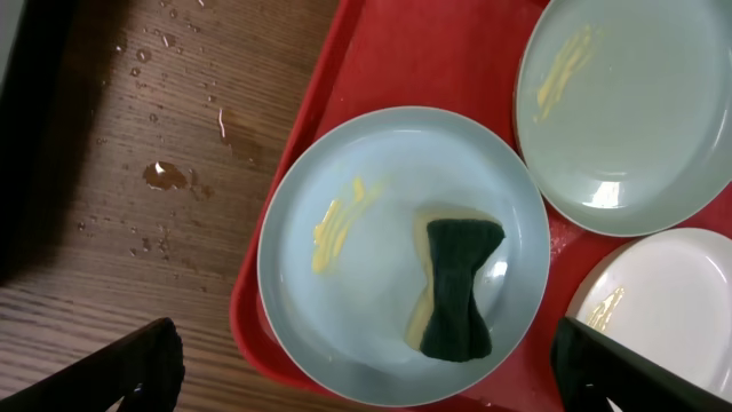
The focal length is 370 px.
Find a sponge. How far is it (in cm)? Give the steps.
Position in the image: (455, 242)
Edge pixels: (448, 359), (460, 219)
Apparent size = sqrt((460 - 448)^2 + (359 - 219)^2) = 141 px
Physical size ≈ 8.3 cm
Depth = focal length * physical size / apparent size = 370 * 8.3 / 141 = 21.8 cm
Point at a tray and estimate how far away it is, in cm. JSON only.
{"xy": [418, 52], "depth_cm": 23.6}
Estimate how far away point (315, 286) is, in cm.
23.6
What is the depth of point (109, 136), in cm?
20.9
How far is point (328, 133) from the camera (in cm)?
21.5
